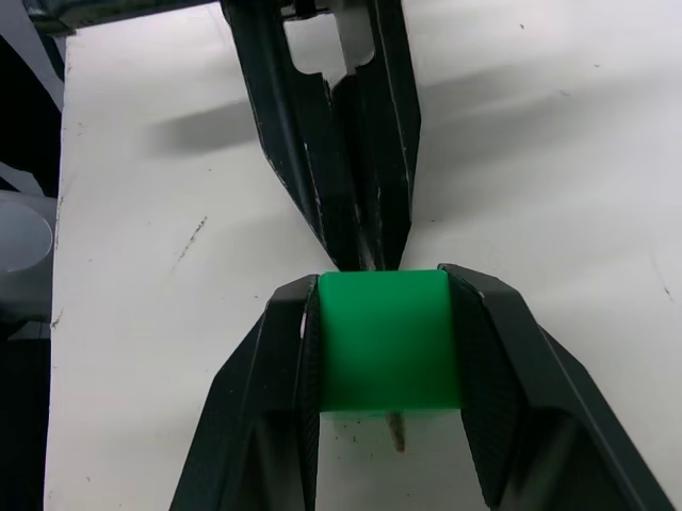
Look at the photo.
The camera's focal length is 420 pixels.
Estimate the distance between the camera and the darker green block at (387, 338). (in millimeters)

83 millimetres

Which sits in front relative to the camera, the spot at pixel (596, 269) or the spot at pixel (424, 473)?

the spot at pixel (424, 473)

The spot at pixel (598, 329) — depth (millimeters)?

108 millimetres

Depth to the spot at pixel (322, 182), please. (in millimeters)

88 millimetres

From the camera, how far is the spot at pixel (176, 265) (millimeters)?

125 millimetres

